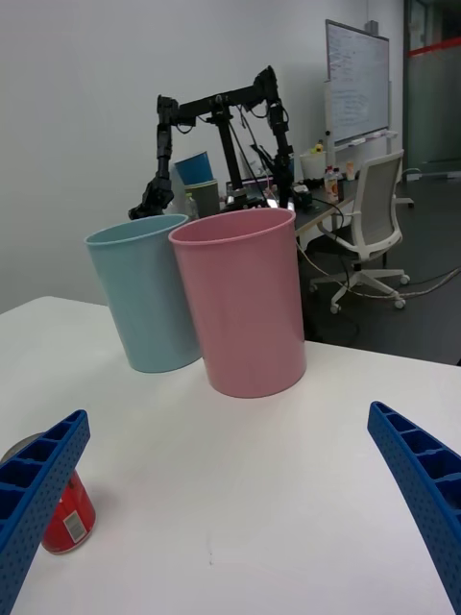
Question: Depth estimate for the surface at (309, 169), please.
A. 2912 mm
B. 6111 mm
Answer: A

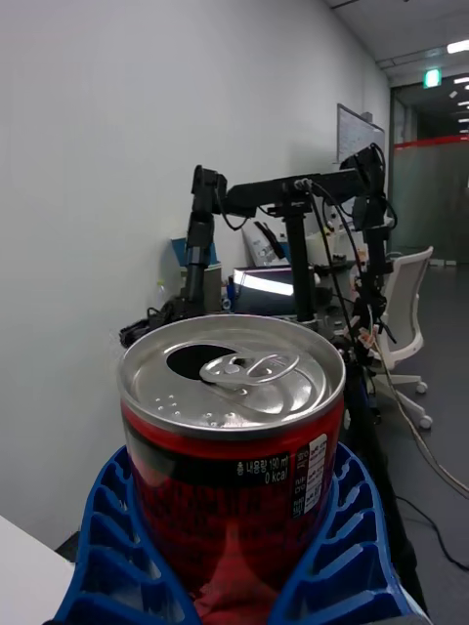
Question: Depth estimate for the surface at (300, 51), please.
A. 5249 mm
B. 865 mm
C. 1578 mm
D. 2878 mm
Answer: D

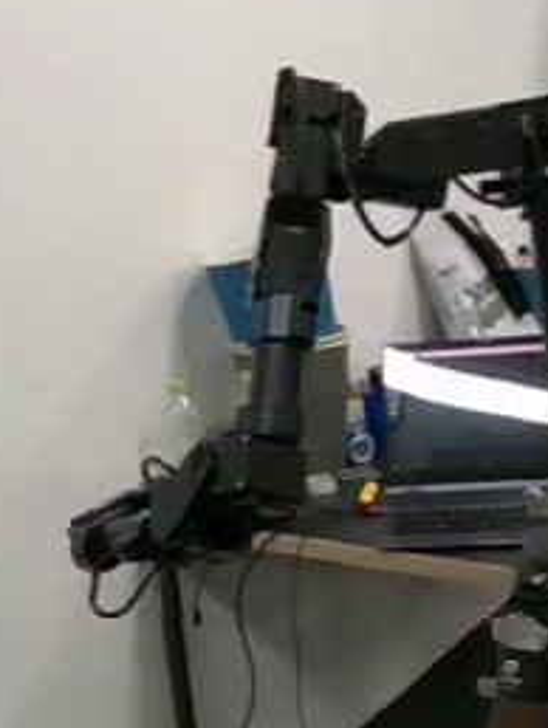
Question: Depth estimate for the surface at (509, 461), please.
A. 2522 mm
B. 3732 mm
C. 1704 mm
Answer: C

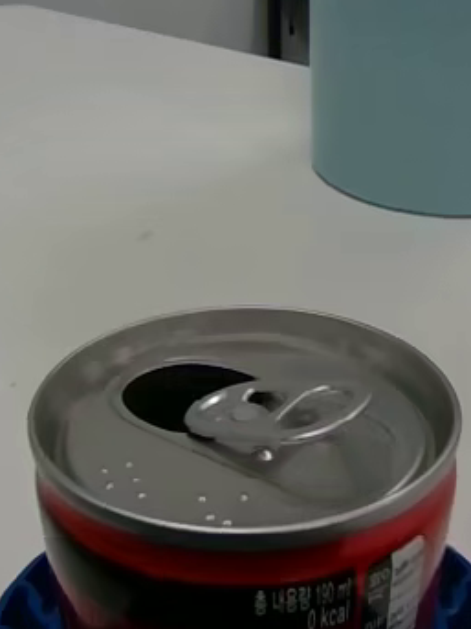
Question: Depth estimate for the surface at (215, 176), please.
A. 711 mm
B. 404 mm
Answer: B

